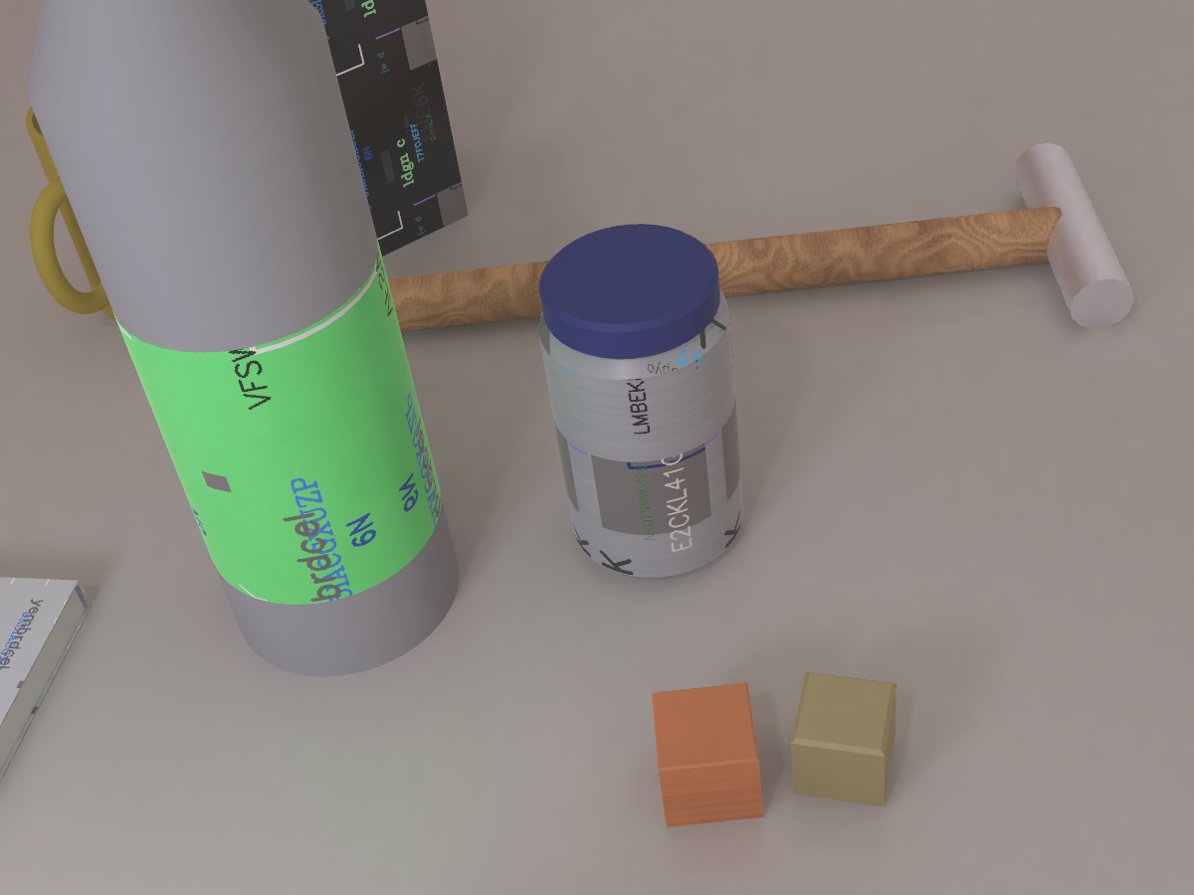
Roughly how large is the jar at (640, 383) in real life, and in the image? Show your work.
Physical span ≈ 13.3 cm
Edge pixels: (621, 225), (665, 576)
Span in pixels = sqrt((665 - 621)^2 + (576 - 225)^2) = 354 px
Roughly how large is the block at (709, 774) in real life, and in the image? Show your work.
Physical span ≈ 4.4 cm
Edge pixels: (700, 687), (714, 822)
Span in pixels = sqrt((714 - 700)^2 + (822 - 687)^2) = 136 px
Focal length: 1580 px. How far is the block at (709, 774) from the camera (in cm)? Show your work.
Distance = focal length * physical span / span in pixels = 1580 * 4.4 / 136 = 51.1 cm
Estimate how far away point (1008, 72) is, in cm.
85.1
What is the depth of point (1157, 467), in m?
0.617
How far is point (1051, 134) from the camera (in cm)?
80.1
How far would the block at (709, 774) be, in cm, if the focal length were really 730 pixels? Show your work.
Distance = focal length * physical span / span in pixels = 730 * 4.4 / 136 = 23.6 cm
